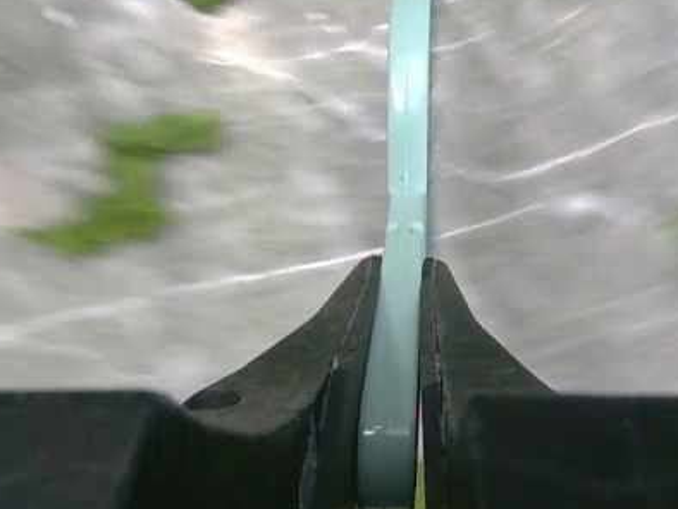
the camera and point <599, 21> less than 30 centimetres apart? (Y/N) -> N.
Where along the depth axis is point <205, 296>, counting from the camera in centimetres? -> 34.8
Which one is less deep in the scene, point <412, 105> or point <556, 363>? -> point <412, 105>
Depth-wise, point <339, 177> or point <272, 365>: which comes first? -> point <272, 365>
Camera distance of point <152, 184> in centimetres? -> 33.9
Give me the direct distance from point <556, 363> to point <339, 177>. Use centimetres. -> 15.9
